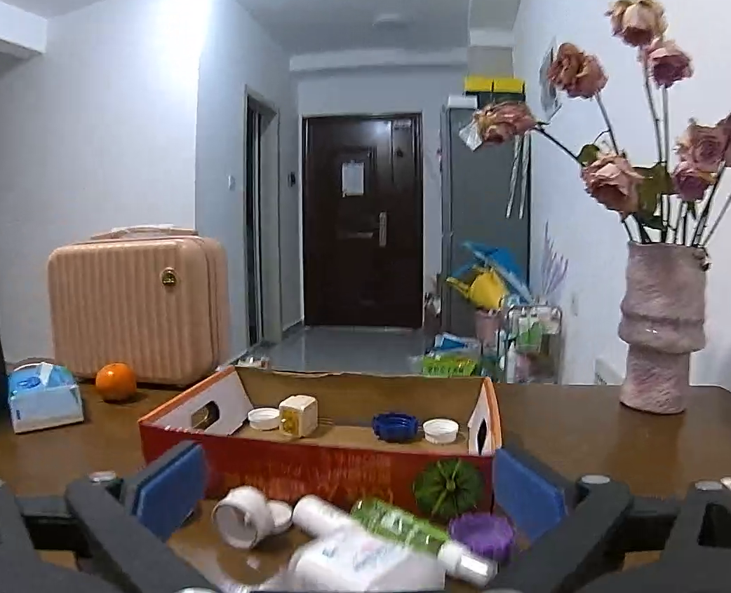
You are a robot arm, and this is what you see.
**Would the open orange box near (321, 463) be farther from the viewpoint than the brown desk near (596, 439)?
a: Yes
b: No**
b

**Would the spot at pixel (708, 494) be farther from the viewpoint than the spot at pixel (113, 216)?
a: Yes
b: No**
b

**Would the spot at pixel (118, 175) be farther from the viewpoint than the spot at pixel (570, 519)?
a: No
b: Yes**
b

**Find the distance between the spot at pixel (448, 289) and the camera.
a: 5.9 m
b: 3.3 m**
b

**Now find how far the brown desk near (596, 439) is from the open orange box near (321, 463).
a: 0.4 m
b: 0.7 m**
a

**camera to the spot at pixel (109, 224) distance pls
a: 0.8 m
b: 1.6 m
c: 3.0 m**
c

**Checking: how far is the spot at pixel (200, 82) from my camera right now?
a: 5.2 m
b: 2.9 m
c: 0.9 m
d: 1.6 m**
b

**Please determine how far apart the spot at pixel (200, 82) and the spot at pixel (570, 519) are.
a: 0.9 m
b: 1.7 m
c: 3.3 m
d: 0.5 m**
c

